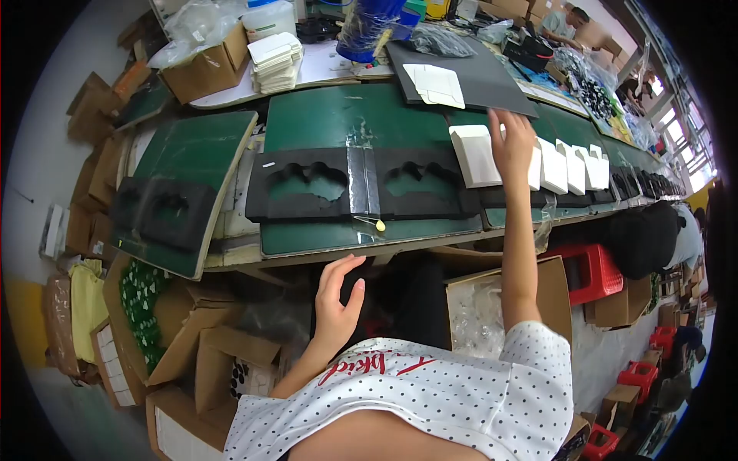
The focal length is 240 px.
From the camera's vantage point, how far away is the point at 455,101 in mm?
433

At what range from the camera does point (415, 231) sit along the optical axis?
0.385 metres

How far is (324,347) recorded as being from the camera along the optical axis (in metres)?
0.280

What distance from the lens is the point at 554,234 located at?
69.9 cm

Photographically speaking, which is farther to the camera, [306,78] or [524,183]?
[306,78]

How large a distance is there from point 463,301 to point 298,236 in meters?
0.873

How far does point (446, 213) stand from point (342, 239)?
174 millimetres

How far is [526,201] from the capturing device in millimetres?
281

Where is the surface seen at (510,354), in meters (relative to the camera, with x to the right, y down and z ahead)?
(0.192, 0.148, 0.237)

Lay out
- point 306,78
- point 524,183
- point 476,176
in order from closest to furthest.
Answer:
point 524,183 < point 476,176 < point 306,78

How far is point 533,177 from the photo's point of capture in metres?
0.368

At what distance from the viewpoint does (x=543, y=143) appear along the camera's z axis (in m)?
0.366

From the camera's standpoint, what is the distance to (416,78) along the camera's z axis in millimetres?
450

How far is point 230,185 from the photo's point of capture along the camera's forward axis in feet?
1.655

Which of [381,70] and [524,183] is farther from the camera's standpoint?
[381,70]

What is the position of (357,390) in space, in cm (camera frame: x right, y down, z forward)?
(-0.7, 16.6, 22.3)

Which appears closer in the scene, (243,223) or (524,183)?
(524,183)

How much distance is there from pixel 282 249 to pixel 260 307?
0.828 m

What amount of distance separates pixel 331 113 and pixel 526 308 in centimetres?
51.1

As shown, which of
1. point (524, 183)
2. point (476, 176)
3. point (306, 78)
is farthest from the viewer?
point (306, 78)

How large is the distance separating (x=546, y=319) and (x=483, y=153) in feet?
2.559

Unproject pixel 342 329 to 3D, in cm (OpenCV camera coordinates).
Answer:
(-2.6, 11.0, 27.4)

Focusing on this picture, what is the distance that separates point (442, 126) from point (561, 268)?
29.23 inches
